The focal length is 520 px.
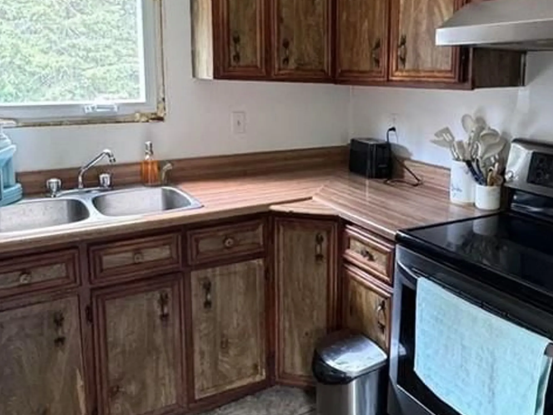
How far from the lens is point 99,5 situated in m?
2.34

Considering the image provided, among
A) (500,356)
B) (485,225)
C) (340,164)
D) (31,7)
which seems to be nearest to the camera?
(500,356)

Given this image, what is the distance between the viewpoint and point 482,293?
4.74ft

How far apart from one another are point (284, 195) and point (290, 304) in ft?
1.55

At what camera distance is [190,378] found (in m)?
2.25

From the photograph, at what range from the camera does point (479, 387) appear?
57.1 inches

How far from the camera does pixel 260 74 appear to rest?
2.37 m

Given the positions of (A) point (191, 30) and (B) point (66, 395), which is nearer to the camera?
(B) point (66, 395)

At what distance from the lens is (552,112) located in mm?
1872

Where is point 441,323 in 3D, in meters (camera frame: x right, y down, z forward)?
(0.51, 0.34, 1.58)

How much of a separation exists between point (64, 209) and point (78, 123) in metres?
0.39

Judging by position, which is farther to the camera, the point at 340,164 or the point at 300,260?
the point at 340,164

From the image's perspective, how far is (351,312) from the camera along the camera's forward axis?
7.06 feet

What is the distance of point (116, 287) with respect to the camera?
79.5 inches

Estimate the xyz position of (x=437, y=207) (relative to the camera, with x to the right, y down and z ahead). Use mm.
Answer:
(676, -8, 2092)

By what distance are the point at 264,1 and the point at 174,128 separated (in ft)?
2.51

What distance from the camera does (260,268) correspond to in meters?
2.26

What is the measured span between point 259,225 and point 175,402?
775 millimetres

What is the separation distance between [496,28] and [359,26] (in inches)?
36.9

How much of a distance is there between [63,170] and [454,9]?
1.81 meters

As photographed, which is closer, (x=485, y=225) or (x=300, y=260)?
(x=485, y=225)

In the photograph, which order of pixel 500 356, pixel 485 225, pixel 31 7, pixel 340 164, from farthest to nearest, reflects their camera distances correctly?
pixel 340 164
pixel 31 7
pixel 485 225
pixel 500 356

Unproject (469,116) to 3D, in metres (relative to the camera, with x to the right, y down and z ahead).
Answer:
(0.87, -0.41, 2.18)
